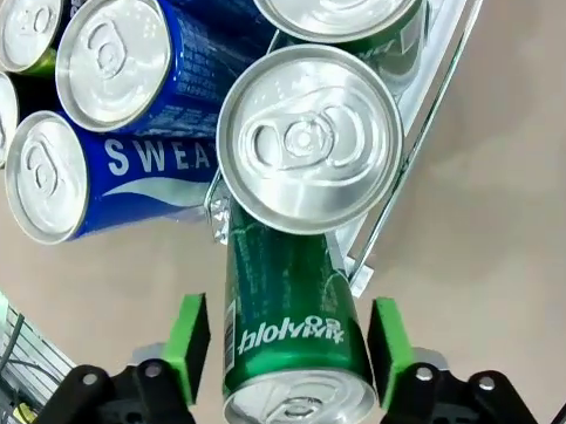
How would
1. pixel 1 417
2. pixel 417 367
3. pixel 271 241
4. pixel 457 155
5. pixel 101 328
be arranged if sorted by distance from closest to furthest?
pixel 417 367
pixel 271 241
pixel 457 155
pixel 101 328
pixel 1 417

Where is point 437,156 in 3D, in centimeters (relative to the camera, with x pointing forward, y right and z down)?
(23.3, 9.0, -3.2)

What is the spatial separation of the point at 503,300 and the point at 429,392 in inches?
6.77

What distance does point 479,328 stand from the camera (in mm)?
239

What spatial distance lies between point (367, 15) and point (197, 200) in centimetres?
15.1

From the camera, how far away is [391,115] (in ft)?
0.356

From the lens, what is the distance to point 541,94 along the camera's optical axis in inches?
8.18

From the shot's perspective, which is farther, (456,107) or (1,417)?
(1,417)

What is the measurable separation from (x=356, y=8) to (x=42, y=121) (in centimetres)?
11.9

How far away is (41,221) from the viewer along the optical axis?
0.149 m

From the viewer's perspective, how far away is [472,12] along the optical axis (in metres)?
0.212

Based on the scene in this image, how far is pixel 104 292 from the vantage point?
0.324m

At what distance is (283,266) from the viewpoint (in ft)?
0.459

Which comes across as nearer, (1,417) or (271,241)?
(271,241)

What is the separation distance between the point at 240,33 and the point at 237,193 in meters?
0.105

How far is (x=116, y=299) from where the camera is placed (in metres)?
0.321

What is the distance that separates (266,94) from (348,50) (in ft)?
0.095

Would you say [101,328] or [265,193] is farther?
[101,328]

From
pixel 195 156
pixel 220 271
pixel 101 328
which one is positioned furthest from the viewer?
pixel 101 328

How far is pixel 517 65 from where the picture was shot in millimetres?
210

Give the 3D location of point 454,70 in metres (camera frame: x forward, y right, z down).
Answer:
(0.222, 0.100, -0.081)

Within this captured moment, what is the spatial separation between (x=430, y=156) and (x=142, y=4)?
0.582ft

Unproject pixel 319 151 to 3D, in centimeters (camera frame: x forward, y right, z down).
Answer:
(11.2, 1.0, -1.6)
